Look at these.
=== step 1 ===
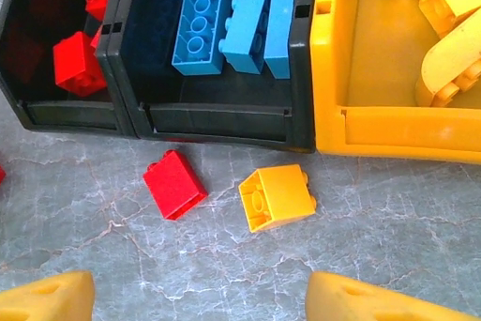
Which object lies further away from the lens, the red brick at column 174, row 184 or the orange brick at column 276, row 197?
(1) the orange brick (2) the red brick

(2)

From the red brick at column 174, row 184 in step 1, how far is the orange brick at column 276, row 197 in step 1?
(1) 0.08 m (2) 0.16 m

(1)

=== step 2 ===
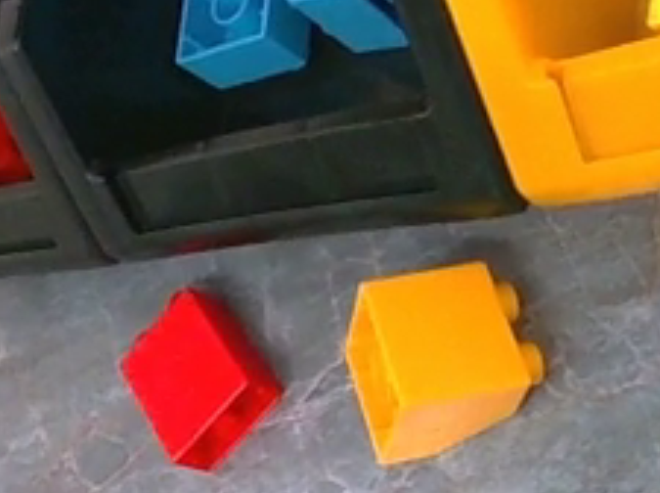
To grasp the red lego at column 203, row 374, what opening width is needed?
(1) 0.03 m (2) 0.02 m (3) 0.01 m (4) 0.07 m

(1)

